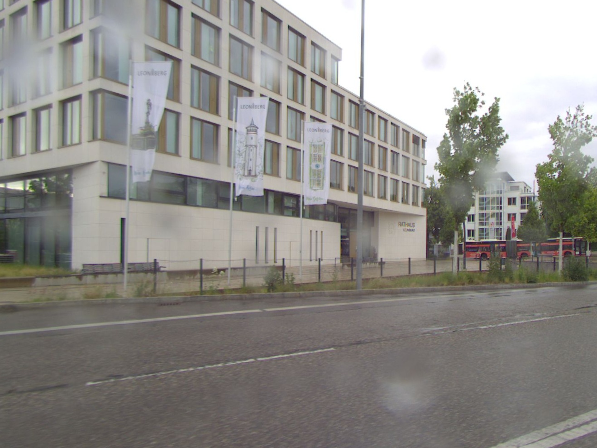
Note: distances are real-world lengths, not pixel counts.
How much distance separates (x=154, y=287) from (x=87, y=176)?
56.7 feet

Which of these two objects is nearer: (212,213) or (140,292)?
(140,292)

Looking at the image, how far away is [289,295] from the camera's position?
1196cm

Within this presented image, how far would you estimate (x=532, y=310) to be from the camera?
27.7 ft

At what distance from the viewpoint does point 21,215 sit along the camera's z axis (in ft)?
106

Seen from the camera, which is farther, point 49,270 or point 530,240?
point 530,240

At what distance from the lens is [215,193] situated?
32334 millimetres

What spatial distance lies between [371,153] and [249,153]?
33034 millimetres

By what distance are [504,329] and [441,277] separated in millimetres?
7263

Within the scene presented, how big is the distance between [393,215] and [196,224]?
109ft

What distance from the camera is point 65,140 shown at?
27.6 metres

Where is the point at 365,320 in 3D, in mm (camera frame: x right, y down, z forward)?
(1199, 1647, 7793)

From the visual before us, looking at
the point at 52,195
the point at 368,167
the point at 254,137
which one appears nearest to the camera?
the point at 254,137

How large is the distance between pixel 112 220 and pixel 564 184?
22694 mm

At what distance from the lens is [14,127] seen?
1260 inches

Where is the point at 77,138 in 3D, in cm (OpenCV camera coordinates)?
(-1210, -451, 2657)

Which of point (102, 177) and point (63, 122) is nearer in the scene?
point (102, 177)

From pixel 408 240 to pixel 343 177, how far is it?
19260 millimetres

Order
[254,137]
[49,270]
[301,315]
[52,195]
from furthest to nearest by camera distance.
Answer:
[52,195], [49,270], [254,137], [301,315]

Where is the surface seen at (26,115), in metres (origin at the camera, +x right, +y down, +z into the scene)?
(-16.82, -6.48, 30.42)

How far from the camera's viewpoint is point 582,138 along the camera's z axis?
15.8 m

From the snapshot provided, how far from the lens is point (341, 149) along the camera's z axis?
148 ft

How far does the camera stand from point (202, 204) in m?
31.0
